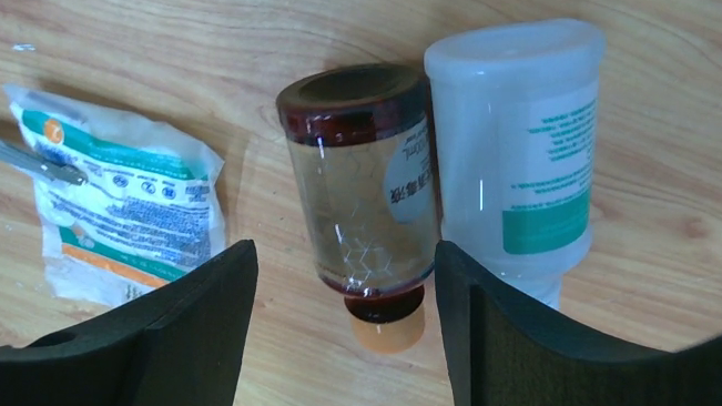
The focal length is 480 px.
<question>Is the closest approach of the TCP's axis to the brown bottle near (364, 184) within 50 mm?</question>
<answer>yes</answer>
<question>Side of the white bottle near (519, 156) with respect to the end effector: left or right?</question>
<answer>The answer is right.</answer>
